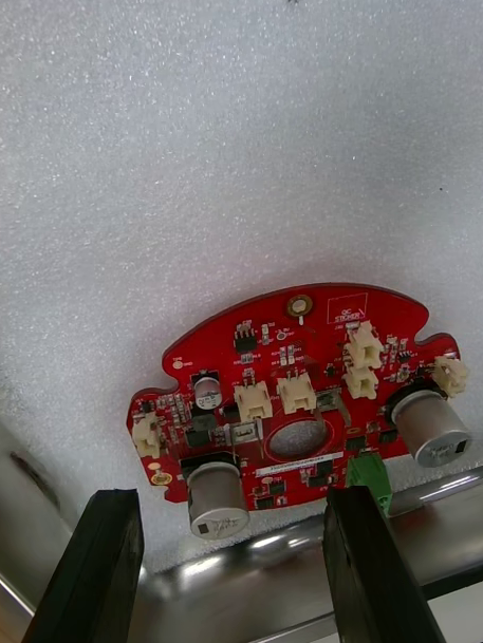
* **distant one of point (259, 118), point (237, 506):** point (237, 506)
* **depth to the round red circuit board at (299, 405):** 0.106 m
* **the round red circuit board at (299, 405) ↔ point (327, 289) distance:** 0.032 m
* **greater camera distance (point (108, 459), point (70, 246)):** point (108, 459)
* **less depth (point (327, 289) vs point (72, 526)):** point (327, 289)
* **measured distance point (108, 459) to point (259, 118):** 0.103 m
